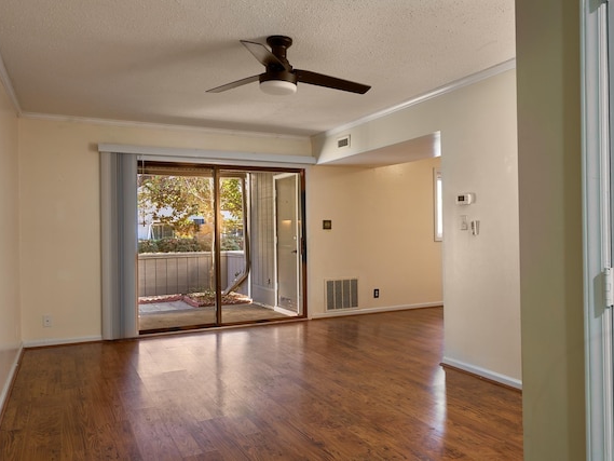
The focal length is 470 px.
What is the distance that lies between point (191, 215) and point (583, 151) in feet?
16.9

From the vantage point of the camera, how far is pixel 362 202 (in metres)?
6.91

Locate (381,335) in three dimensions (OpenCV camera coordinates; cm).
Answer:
(86, 121, 547)

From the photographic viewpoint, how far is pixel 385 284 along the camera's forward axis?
7.03m

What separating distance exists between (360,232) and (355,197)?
523 mm

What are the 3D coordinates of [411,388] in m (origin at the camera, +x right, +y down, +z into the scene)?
(0.80, 1.20, 3.61)

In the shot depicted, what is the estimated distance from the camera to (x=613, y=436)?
1.31 m

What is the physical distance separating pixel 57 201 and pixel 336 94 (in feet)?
10.6

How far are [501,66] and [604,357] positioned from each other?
2.96 metres

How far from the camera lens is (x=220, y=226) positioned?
617cm

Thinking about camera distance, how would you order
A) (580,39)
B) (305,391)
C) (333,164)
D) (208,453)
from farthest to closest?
(333,164), (305,391), (208,453), (580,39)

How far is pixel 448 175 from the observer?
13.9 feet

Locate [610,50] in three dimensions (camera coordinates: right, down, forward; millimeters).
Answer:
(847, -504, 1323)

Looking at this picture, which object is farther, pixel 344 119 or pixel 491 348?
pixel 344 119

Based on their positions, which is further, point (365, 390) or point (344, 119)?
point (344, 119)

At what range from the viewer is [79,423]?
3.00 meters

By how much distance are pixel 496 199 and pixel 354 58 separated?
1.57m

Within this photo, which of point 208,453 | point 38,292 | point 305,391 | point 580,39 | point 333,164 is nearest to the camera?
point 580,39

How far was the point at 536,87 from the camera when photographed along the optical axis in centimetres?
155

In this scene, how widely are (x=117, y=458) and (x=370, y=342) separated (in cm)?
310

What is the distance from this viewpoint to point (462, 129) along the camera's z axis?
13.4 ft

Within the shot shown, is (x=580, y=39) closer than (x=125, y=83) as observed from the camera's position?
Yes

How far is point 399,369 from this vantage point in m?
4.10
